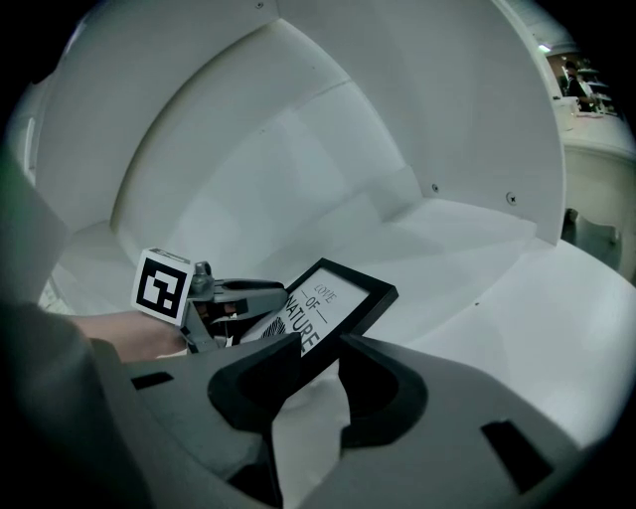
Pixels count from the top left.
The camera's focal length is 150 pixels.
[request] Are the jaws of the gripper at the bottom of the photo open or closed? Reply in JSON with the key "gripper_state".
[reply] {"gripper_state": "open"}
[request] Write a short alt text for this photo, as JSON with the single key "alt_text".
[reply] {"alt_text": "Wrist-camera view of a black-framed sign and a second gripper with a marker cube, inside a white enclosure"}
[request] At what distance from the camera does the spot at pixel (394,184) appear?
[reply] 23.7 centimeters
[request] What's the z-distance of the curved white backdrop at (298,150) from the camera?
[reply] 23.0 centimeters
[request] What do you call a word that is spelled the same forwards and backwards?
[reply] A palindrome
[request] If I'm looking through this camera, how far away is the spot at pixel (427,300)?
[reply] 10.7 centimeters
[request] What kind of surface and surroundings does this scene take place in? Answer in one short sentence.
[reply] The scene is on a smooth white surface with white panels curving up around it.
